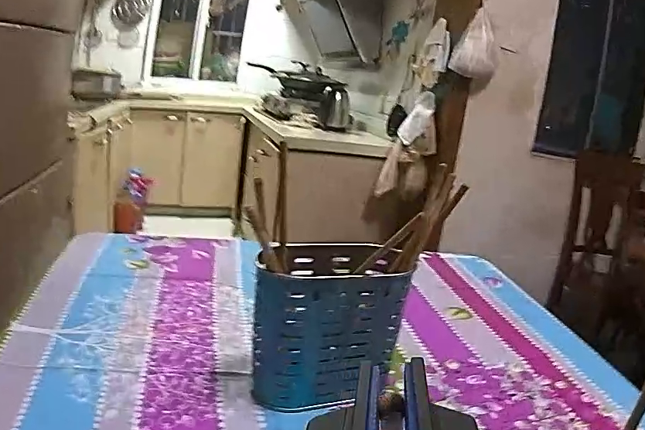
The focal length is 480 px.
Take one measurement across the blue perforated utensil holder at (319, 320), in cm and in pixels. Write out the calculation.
Actual size ≈ 13.5 cm
Edge pixels: (254, 327), (398, 327)
Apparent size = 398 - 254 = 144 px
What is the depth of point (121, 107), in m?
2.281
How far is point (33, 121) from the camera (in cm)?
82.9
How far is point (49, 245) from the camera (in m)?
1.003
